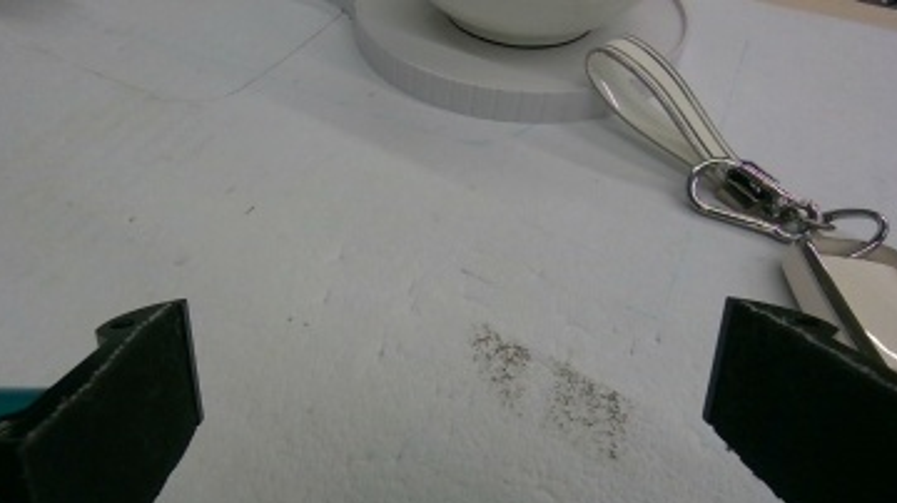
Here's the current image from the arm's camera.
<question>In terms of the image's left and right, which way does the white-strapped keychain at pixel x=853, y=280 go to reach the white strap at pixel x=634, y=75?</question>
<answer>Left.</answer>
<question>To get to the white strap at pixel x=634, y=75, does the white-strapped keychain at pixel x=853, y=280 need to travel up or down in the frame?</question>
<answer>Up.</answer>
